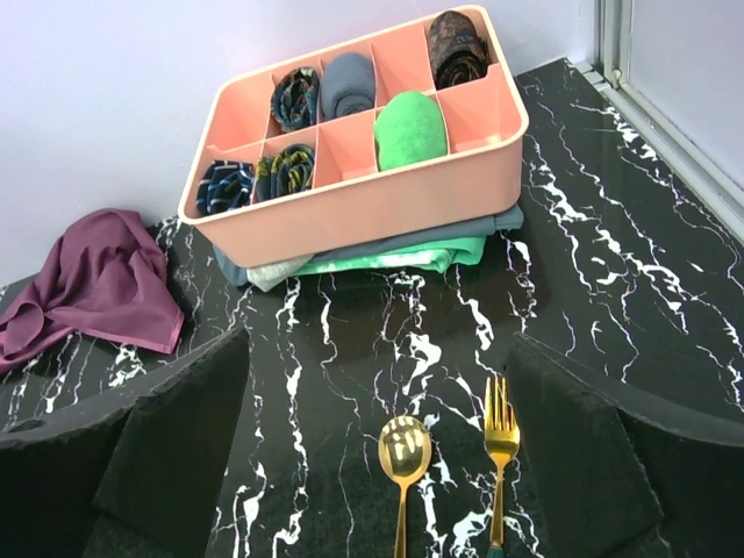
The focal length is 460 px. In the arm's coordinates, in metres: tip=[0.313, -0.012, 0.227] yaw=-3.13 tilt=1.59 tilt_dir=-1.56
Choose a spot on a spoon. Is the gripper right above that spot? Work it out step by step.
Spoon: pixel (403, 446)
Where the gripper would land: (490, 511)
Offset right in the picture ≈ -0.049 m
Offset up in the picture ≈ 0.040 m
Picture right, in the arm's axes = (cos(yaw), sin(yaw)) = (cos(-3.13), sin(-3.13)) = (-1.000, -0.012)
Picture up, in the arm's axes = (-sin(yaw), cos(yaw)) = (0.012, -1.000)
Move = offset right × picture right + offset up × picture up = -0.049 × (-1.000, -0.012) + 0.040 × (0.012, -1.000) = (0.049, -0.039) m
Target = tip + move = (0.313, -0.012) + (0.049, -0.039) = (0.362, -0.051) m
Length of the move = √(0.049² + (-0.039)²) = 0.063 m
Lined up (within 0.02 m)? 0.063 ≥ 0.02, so no
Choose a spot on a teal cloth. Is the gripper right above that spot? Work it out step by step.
Teal cloth: pixel (409, 127)
Where the gripper would land: (490, 511)
Offset right in the picture ≈ 0.000 m
Offset up in the picture ≈ 0.268 m
Picture right, in the arm's axes = (cos(yaw), sin(yaw)) = (cos(-3.13), sin(-3.13)) = (-1.000, -0.012)
Picture up, in the arm's axes = (-sin(yaw), cos(yaw)) = (0.012, -1.000)
Move = offset right × picture right + offset up × picture up = 0.000 × (-1.000, -0.012) + 0.268 × (0.012, -1.000) = (0.003, -0.268) m
Target = tip + move = (0.313, -0.012) + (0.003, -0.268) = (0.316, -0.280) m
Length of the move = √(0.003² + (-0.268)²) = 0.268 m
Lined up (within 0.02 m)? 0.268 ≥ 0.02, so no
